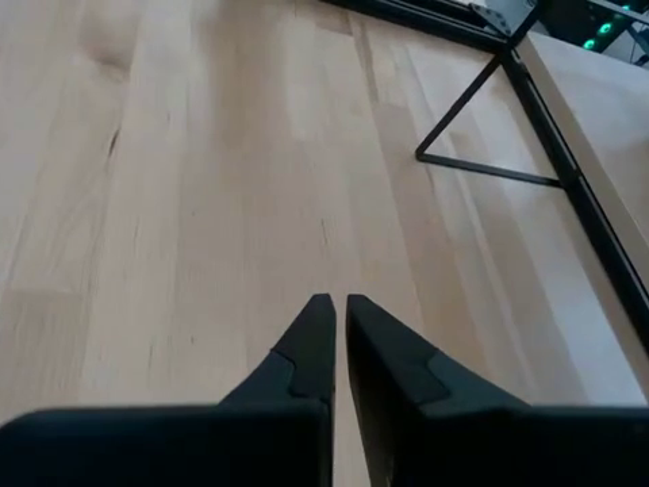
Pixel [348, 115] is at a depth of 44.4 centimetres.
